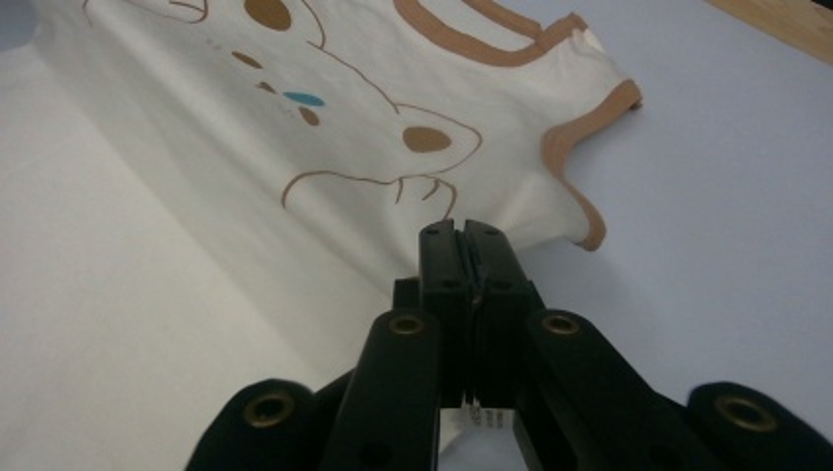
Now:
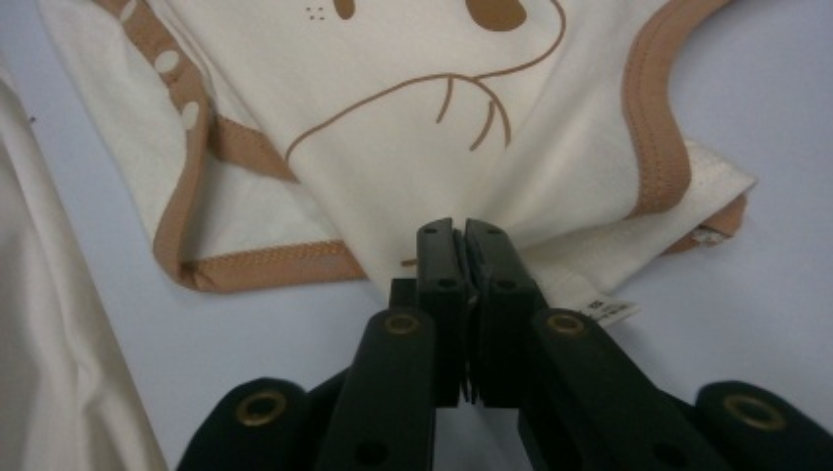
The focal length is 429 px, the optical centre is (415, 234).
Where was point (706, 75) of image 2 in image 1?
hidden
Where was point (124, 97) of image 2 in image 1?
out of view
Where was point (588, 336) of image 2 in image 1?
on the gripper
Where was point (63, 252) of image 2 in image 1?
out of view
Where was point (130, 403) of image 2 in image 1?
out of view
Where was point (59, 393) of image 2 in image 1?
out of view
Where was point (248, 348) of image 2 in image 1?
out of view
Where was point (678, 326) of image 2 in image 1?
out of view
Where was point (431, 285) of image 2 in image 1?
on the gripper
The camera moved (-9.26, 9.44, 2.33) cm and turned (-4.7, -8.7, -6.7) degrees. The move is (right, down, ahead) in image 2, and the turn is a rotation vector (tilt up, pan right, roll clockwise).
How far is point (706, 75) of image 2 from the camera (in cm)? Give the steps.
Same point in image 1: hidden, so can't triangulate
Depth: about 13.3 cm
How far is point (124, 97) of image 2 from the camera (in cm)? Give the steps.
Same point in image 1: out of view, so can't triangulate
Depth: about 13.9 cm
